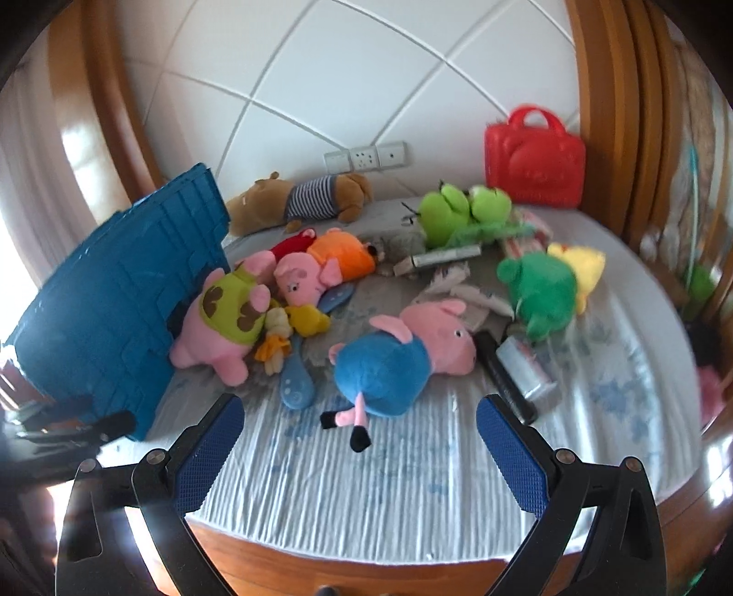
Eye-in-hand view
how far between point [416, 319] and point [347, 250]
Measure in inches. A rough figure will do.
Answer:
approx 9 inches
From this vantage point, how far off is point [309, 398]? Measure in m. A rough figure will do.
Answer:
About 0.38 metres.
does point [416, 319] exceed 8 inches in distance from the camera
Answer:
yes
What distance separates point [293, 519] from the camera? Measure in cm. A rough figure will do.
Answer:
Approximately 26 centimetres.
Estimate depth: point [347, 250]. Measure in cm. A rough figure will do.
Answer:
52 centimetres or so.
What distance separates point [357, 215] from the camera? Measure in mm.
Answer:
The depth is 754 millimetres.
